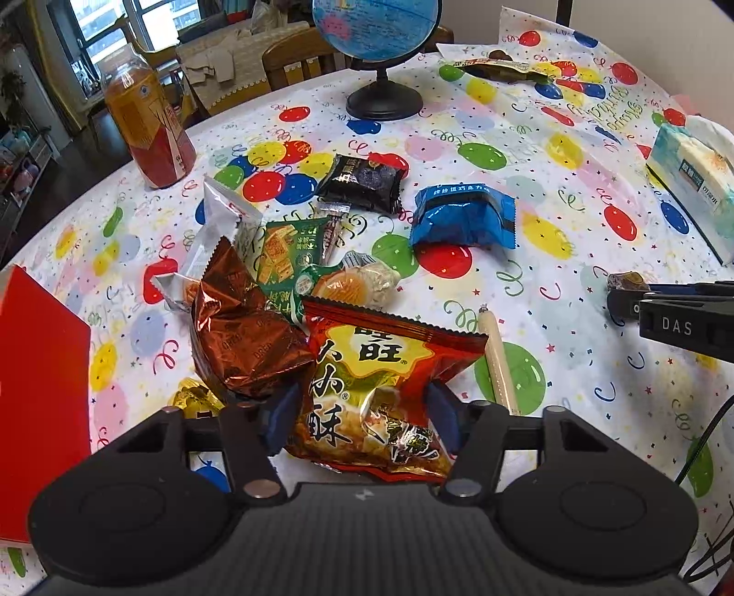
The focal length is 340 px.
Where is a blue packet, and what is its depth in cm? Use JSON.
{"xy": [463, 219], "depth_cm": 23.2}
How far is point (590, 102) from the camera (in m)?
0.36
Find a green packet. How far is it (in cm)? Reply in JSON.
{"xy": [284, 256], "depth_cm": 24.2}
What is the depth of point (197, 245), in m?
0.25
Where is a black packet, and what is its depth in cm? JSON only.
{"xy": [364, 181], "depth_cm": 27.1}
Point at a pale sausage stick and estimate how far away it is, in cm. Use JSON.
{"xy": [497, 361], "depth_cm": 19.8}
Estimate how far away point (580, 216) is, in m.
0.26
